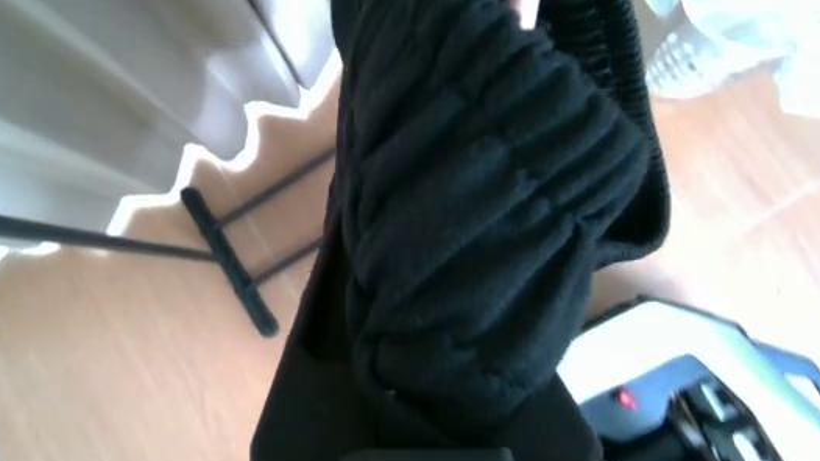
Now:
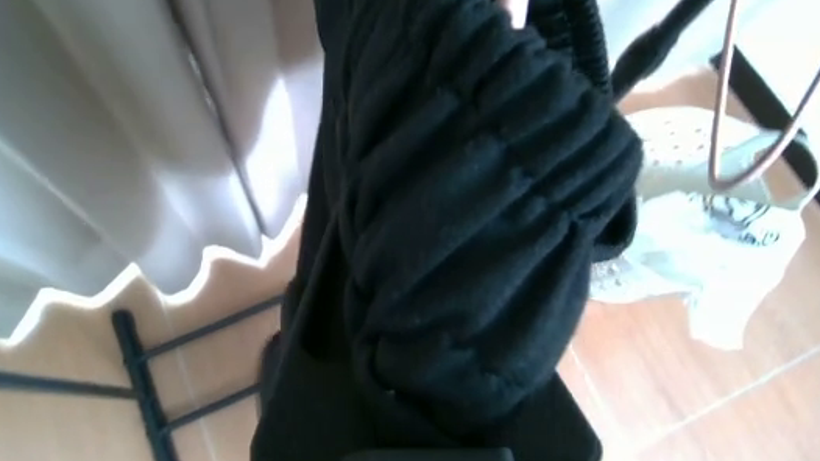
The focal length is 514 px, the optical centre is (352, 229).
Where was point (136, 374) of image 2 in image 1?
[213, 241]
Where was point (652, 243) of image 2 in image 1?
[733, 15]
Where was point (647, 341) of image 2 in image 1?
[729, 132]
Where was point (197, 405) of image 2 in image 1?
[275, 261]
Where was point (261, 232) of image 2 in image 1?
[297, 83]
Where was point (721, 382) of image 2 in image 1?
[817, 162]
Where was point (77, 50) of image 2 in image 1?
out of view
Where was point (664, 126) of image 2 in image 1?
out of view
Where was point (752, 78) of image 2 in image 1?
out of view
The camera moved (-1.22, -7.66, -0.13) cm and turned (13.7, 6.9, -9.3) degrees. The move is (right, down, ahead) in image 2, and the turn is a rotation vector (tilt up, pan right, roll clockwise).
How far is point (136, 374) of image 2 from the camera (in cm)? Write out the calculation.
Match in image 1: (213, 241)
Lens distortion: small
Without the rotation = (213, 241) rotated by (-13.7, -6.9, 9.3) degrees = (128, 340)
Shift in y = 340 - 374 = -34 px
Pixels from centre = 340 - 229 = 111 px
Depth = (focal length * move down - pixels from centre * move ahead) / shift = (514 * (-7.66) - 111 * (-0.13)) / (-34) = (-3937.24 - (-14.43)) / (-34) = -3922.81 / (-34) = 115.4 cm
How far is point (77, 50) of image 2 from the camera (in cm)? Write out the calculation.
Match in image 1: out of view, so can't triangulate
Depth ~ 56.1 cm
